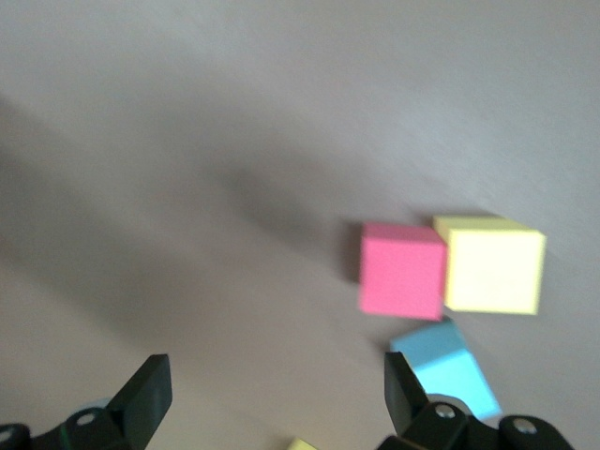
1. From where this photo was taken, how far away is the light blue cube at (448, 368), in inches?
11.1 in
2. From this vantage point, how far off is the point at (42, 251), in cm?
39.3 cm
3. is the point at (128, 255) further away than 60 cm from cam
no
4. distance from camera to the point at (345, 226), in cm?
33.3 cm
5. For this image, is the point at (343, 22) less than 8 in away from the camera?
no
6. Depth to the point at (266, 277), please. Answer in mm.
357 mm
